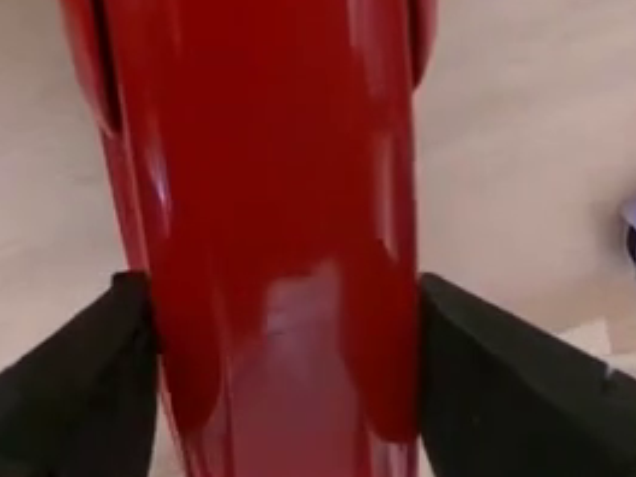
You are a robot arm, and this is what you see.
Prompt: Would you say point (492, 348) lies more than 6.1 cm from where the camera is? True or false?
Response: true

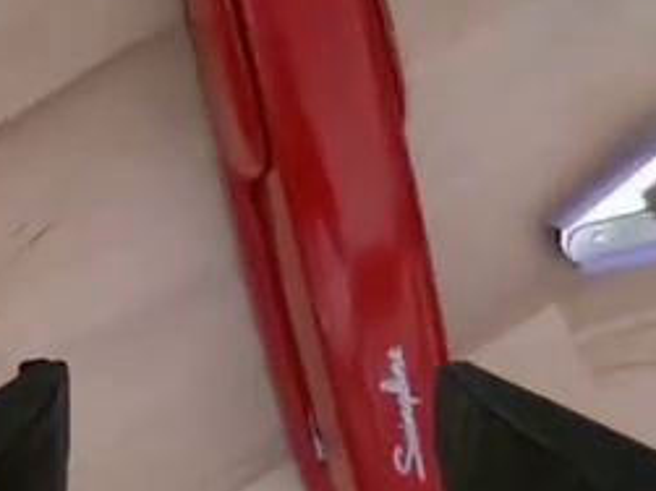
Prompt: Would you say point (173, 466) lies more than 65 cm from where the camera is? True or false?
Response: false

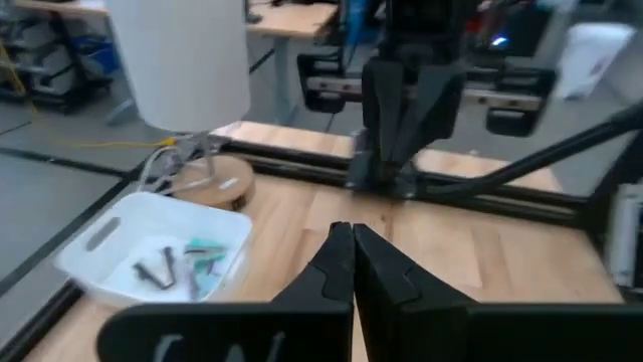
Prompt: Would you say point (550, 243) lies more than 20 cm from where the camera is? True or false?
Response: true

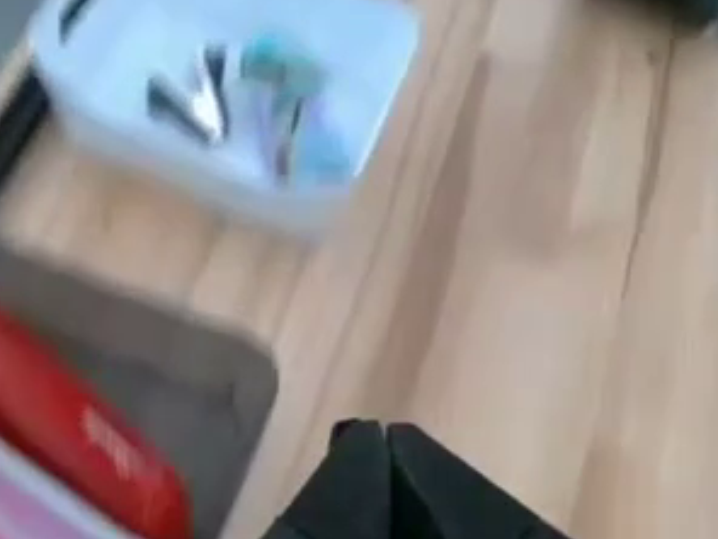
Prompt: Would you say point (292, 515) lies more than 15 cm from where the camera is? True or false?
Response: false

